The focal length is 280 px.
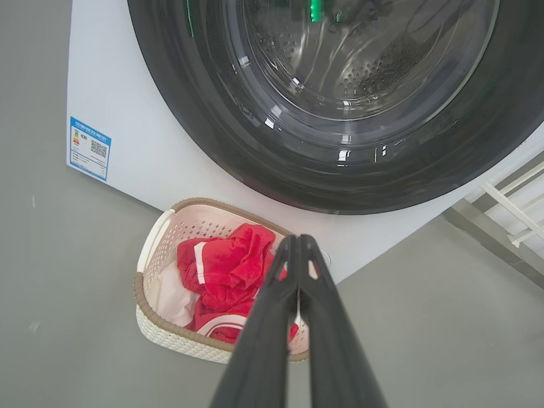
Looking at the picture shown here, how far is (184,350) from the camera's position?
14.96 inches

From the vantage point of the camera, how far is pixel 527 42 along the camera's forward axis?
24.5 centimetres

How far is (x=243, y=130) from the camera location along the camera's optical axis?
0.38 metres

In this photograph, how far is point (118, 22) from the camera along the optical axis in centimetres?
34.9

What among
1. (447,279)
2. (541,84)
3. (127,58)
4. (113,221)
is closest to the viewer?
(541,84)

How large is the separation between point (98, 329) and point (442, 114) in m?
0.55

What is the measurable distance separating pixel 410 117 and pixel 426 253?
826mm

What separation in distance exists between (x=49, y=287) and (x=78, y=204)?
0.15 m

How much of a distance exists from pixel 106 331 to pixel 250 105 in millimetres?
380

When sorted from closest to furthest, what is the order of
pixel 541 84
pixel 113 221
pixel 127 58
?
pixel 541 84
pixel 127 58
pixel 113 221

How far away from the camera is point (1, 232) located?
430mm

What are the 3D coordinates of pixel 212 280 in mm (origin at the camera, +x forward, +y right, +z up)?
(441, -92, -117)

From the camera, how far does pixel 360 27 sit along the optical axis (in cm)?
31.7

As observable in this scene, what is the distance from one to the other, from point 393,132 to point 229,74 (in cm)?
23.2

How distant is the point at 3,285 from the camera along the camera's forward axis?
39.2 centimetres

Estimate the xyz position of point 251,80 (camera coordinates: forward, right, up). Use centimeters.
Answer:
(37.4, -2.8, 16.7)

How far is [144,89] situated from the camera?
39.9 cm

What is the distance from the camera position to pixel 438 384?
656mm

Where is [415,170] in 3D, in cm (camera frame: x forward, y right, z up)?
(36.3, 19.5, 4.6)

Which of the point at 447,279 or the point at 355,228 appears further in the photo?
the point at 447,279

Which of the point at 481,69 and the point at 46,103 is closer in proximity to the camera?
the point at 481,69

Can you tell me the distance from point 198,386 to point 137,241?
0.855 feet
